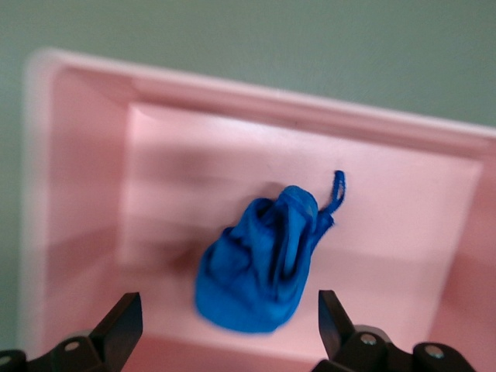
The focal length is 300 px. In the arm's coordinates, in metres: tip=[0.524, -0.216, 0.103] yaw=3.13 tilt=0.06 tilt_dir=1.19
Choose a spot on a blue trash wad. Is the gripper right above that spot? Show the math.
Blue trash wad: at (263, 267)
Where the gripper would land: (238, 241)
Gap right in the picture ≈ 0.020 m
Gap up in the picture ≈ -0.011 m
Picture right, in the arm's axes = (cos(yaw), sin(yaw)) = (cos(3.13), sin(3.13)) = (-1.000, 0.012)
Picture up, in the arm's axes = (-sin(yaw), cos(yaw)) = (-0.012, -1.000)
Move = gap right × picture right + gap up × picture up = 0.020 × (-1.000, 0.012) + (-0.011) × (-0.012, -1.000) = (-0.020, 0.011) m
Target = tip + move = (0.524, -0.216) + (-0.020, 0.011) = (0.504, -0.205) m
Length of the move = √((-0.020)² + 0.011²) = 0.023 m
Lined up (within 0.02 m)? 0.023 ≥ 0.02, so no
